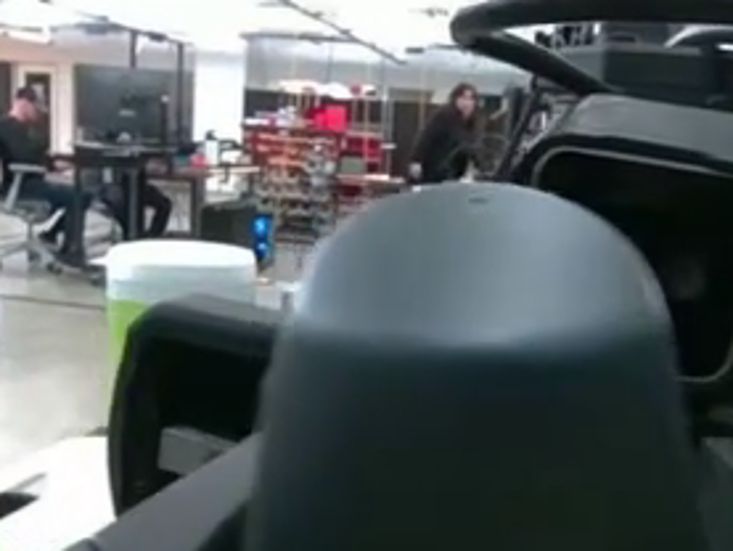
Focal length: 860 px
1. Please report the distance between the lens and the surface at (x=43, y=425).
about 318.7 centimeters
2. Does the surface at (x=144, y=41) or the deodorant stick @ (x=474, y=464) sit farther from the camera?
the surface at (x=144, y=41)
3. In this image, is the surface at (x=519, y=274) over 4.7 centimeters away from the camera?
yes
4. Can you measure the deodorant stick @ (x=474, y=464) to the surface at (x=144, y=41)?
about 539.3 centimeters
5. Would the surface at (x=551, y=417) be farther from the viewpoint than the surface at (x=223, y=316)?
no
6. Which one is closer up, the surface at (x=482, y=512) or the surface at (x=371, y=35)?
the surface at (x=482, y=512)
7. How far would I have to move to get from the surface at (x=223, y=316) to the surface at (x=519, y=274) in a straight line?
about 9.6 centimeters
